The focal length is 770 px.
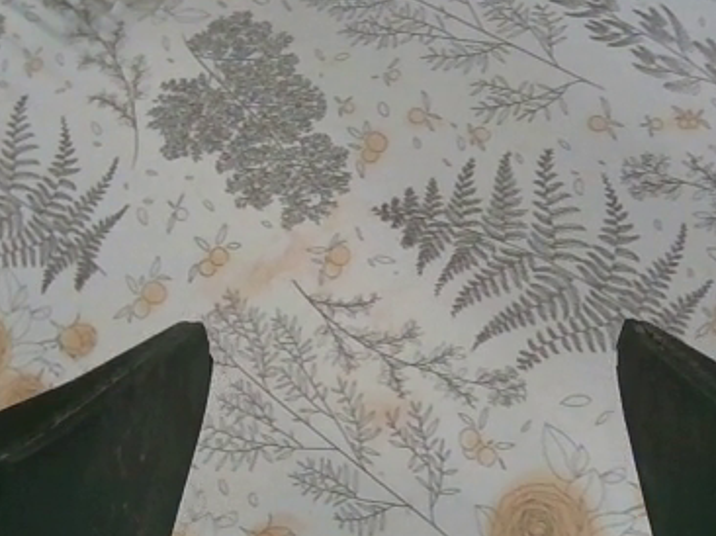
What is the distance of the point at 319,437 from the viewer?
1.157ft

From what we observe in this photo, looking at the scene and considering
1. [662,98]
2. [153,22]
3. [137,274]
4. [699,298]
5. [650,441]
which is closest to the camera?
[650,441]

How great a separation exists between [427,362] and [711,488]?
0.826ft

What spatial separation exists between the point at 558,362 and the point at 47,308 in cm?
25.2

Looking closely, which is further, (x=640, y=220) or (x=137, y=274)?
(x=137, y=274)

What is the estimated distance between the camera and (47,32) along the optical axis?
0.441 m

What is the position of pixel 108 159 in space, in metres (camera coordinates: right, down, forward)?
(-0.130, -0.057, 0.412)

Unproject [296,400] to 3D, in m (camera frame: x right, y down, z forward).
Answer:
(-0.028, 0.060, 0.359)

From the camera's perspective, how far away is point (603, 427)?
326mm

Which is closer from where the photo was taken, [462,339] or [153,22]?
[462,339]

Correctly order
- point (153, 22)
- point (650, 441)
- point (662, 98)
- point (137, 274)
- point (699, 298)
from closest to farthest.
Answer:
point (650, 441) → point (699, 298) → point (662, 98) → point (137, 274) → point (153, 22)

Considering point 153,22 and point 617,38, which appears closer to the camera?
point 617,38

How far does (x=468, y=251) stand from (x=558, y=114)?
3.18 inches

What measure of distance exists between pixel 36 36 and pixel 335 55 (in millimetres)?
176

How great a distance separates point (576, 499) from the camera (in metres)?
0.322

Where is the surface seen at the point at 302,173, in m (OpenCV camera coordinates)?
(-0.027, -0.047, 0.386)

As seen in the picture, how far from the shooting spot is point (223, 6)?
42.0cm

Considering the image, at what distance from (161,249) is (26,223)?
0.078 metres

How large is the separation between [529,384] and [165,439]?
0.237 meters

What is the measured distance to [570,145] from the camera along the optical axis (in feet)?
1.179

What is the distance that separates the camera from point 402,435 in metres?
0.345

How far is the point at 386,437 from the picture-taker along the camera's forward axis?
34.6cm

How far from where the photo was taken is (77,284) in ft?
1.304
